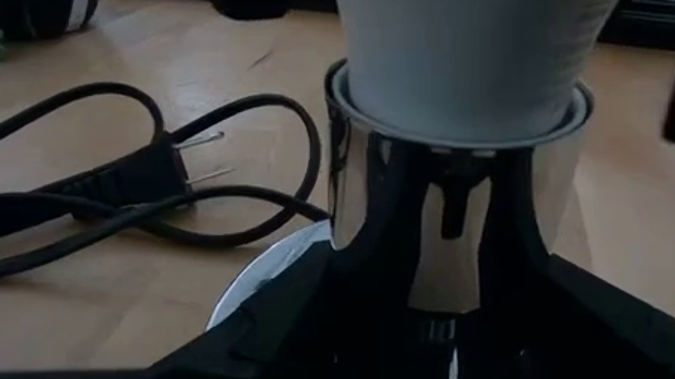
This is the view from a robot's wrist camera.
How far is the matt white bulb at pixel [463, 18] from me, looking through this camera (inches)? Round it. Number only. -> 2
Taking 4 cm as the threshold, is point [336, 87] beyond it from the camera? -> yes
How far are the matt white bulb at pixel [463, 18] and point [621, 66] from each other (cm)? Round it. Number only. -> 30
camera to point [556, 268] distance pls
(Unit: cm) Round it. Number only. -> 8
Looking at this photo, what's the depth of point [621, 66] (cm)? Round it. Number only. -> 30
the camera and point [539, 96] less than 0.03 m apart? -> no
